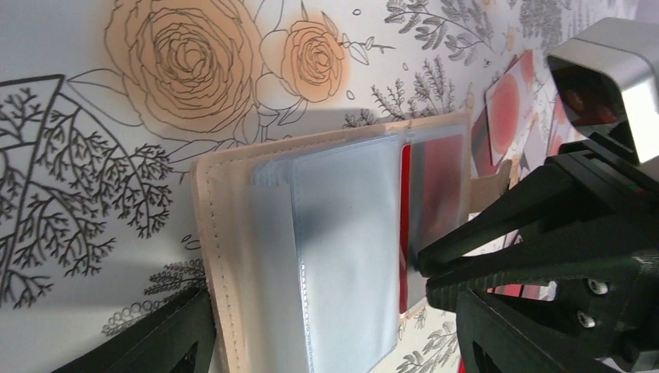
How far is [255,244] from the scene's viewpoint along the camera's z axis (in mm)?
100

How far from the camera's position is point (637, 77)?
0.330 feet

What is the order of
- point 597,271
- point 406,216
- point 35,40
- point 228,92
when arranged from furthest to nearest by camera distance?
point 406,216, point 597,271, point 228,92, point 35,40

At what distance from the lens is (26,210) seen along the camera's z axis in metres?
0.068

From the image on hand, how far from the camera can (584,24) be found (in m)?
0.351

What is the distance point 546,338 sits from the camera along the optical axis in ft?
0.206

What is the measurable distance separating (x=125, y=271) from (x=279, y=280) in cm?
4.2

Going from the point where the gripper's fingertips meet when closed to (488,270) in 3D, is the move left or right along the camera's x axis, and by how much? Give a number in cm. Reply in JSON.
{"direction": "right", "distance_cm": 6.4}

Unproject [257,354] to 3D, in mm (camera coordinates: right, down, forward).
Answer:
(-23, 54, 106)

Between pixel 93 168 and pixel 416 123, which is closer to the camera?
pixel 93 168

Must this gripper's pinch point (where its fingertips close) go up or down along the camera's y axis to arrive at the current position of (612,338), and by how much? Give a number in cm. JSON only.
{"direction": "down", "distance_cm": 2.8}

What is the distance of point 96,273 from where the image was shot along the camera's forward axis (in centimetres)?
7.8

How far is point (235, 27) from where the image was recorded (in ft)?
0.303

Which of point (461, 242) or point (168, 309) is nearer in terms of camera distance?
point (168, 309)

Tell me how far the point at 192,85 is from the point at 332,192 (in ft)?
0.174

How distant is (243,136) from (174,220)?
0.099ft

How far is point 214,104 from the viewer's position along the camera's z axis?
0.301ft

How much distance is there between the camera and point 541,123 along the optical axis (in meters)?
0.296

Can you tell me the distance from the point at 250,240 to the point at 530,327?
7.2cm

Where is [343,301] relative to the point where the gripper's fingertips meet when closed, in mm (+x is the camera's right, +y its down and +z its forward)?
(3, 8, 28)

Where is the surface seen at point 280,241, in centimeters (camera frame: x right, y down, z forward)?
(-1.5, 1.7, 10.2)

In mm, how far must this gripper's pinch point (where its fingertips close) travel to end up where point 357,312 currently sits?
39

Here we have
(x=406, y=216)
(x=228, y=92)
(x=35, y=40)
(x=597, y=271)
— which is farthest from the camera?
(x=406, y=216)

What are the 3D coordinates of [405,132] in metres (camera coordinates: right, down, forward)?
(0.033, -0.023, 0.149)

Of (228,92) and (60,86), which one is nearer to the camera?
(60,86)

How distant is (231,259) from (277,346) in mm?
34
